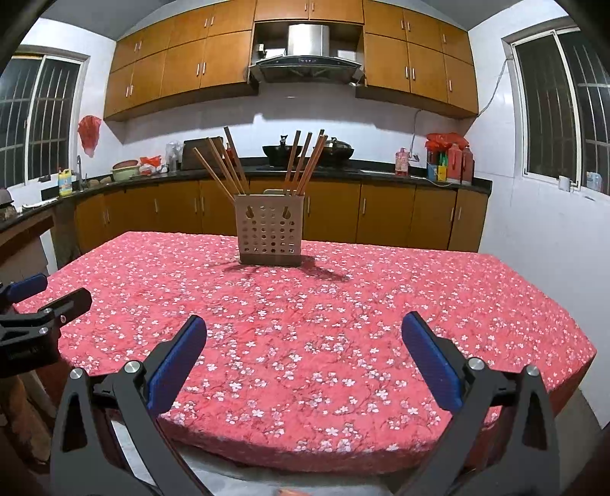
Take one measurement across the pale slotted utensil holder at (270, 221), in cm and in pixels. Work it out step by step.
True size ≈ 12.6 cm
Opposite edges: (237, 228), (302, 230)
Size in the image = √((302 - 237)² + (230 - 228)²) = 65 px
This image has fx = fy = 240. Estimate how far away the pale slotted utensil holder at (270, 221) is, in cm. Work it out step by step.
Distance = focal length × true size / size in the image = 240 × 12.6 / 65 = 46.5 cm
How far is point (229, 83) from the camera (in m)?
1.425
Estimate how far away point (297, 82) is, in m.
1.729
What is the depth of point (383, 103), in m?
1.780
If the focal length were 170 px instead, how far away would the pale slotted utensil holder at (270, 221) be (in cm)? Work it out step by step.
Distance = focal length × true size / size in the image = 170 × 12.6 / 65 = 33.0 cm
